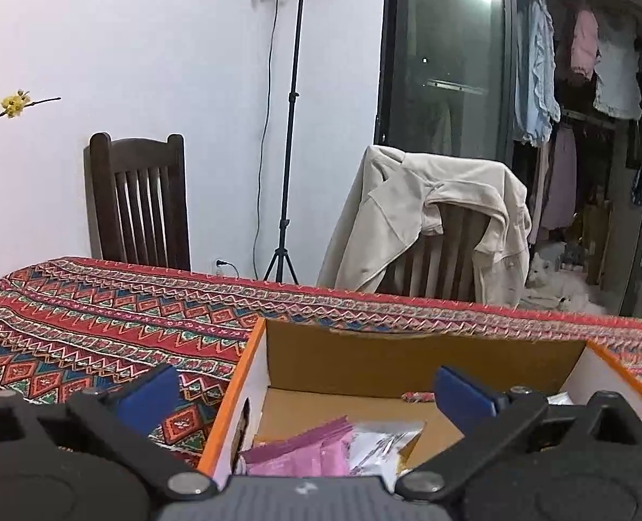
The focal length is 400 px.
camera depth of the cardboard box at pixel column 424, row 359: 0.340 meters.
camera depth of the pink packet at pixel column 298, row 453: 0.208 meters.
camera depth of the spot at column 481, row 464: 0.064 meters.
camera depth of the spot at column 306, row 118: 1.695 meters.
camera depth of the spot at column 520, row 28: 2.099 meters.
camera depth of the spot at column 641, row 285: 2.011 meters.
